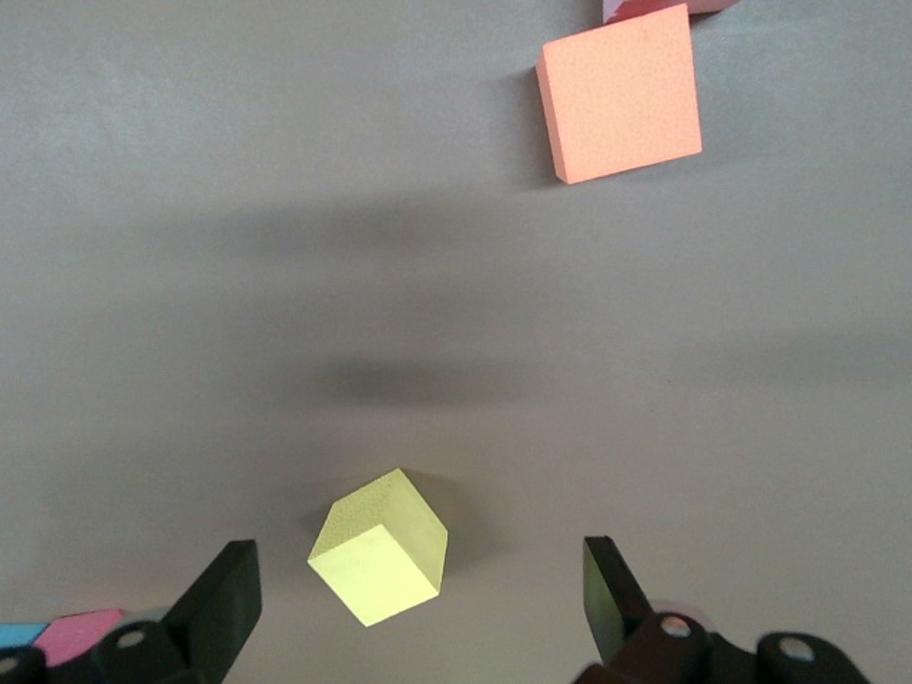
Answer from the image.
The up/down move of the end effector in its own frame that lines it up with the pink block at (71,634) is 204 millimetres down.
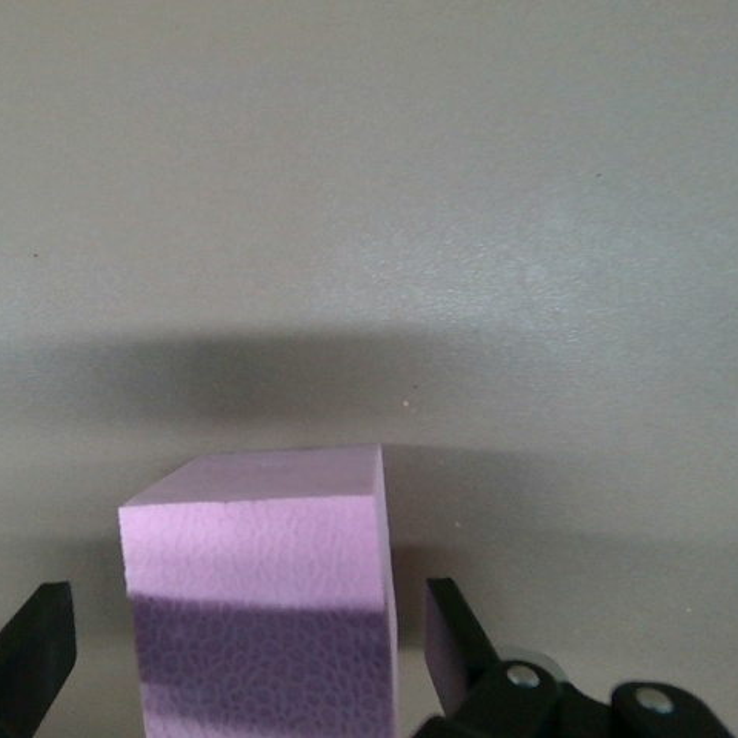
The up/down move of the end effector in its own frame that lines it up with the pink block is 21 millimetres up.
